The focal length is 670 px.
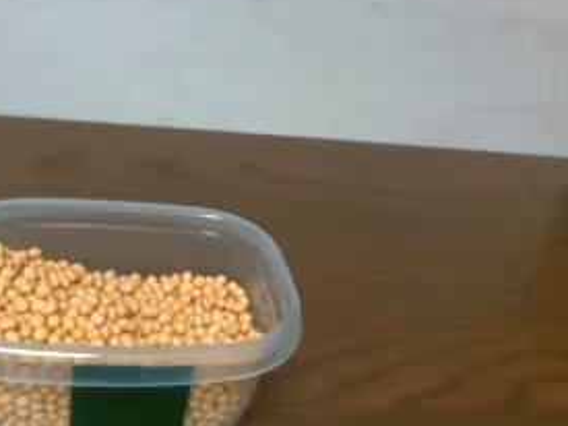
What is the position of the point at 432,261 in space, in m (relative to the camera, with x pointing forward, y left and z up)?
(0.490, -0.106, -0.035)

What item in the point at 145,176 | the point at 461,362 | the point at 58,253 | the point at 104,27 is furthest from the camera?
the point at 104,27

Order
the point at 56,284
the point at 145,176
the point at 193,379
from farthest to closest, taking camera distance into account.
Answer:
the point at 145,176 > the point at 56,284 > the point at 193,379

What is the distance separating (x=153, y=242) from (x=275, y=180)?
0.753 ft

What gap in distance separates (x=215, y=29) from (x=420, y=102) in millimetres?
214

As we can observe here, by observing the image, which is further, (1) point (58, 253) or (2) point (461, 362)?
(2) point (461, 362)

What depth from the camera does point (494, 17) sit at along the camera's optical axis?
2.103 feet

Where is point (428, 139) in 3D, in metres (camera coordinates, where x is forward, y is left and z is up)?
(0.688, -0.143, 0.073)

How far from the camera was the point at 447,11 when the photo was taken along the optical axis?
0.627m

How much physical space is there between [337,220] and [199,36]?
0.205 meters

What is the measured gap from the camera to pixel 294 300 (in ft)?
0.972

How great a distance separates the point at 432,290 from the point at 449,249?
6.4 cm

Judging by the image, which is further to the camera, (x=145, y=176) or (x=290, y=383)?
(x=145, y=176)

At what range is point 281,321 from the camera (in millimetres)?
284

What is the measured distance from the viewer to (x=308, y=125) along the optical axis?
25.53 inches

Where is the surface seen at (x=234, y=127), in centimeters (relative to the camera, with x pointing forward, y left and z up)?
(63.2, 4.8, 8.0)

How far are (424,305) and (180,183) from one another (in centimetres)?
20.9

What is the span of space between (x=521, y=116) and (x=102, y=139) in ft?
1.374

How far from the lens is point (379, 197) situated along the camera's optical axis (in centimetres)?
56.4

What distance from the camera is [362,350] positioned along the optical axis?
15.18 inches

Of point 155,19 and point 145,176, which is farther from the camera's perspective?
point 155,19

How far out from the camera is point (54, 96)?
22.68 inches

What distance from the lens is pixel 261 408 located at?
1.085 feet
